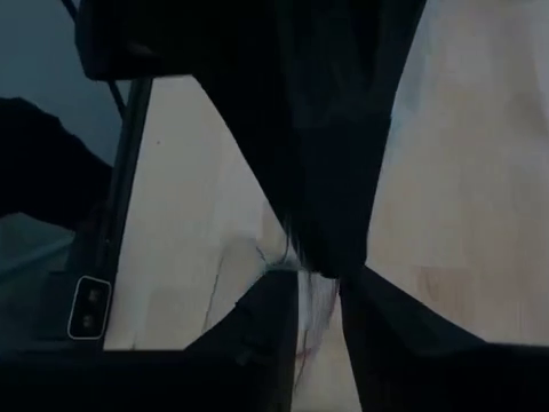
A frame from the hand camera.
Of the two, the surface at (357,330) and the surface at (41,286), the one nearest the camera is the surface at (357,330).
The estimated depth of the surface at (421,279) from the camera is 29.8 cm.
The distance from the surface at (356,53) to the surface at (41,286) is 26.4 cm.
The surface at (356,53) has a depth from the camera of 7.9 cm.
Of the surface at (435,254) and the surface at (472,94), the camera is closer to the surface at (435,254).
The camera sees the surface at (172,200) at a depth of 32.5 cm.
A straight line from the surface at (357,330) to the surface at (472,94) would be 34.8 cm long.
